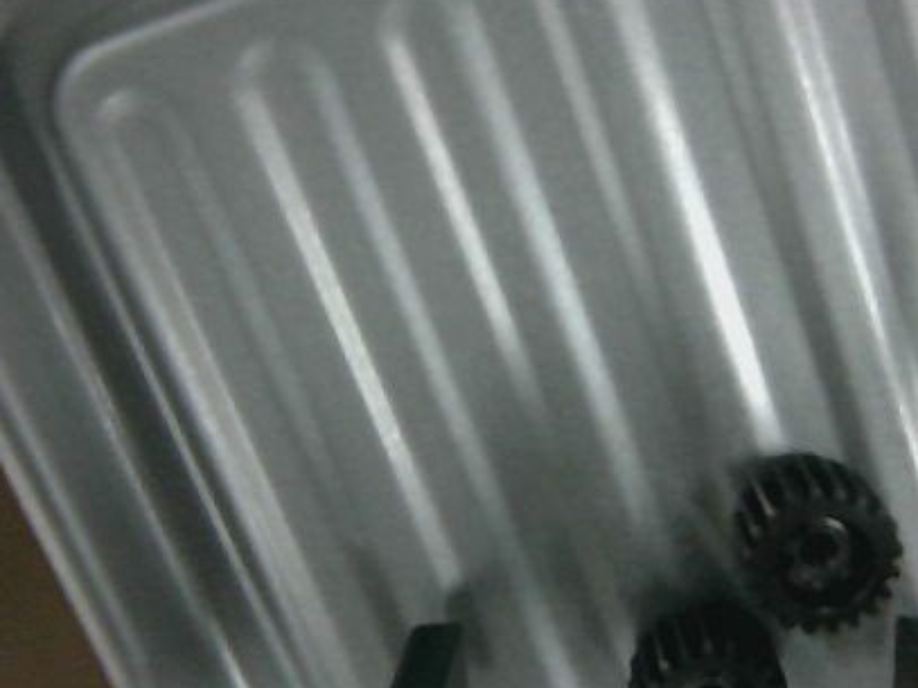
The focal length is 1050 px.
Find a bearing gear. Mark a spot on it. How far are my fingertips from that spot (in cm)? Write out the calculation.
Where the fingertips would meet: pixel (677, 671), depth ≈ 16.0 cm
Bearing gear: pixel (817, 540), depth ≈ 14.0 cm
Forward = object depth − fingertip depth = 14.0 − 16.0 = -2.0 cm
Right of the fingertips ≈ 1.7 cm
Down from the fingertips ≈ -2.5 cm
Total distance = √(forward² + right² + down²) = √((-2.0)² + 1.7² + (-2.5)²) = 3.6 cm
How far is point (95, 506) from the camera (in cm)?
14.0
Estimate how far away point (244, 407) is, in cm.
14.4
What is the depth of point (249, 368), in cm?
14.3
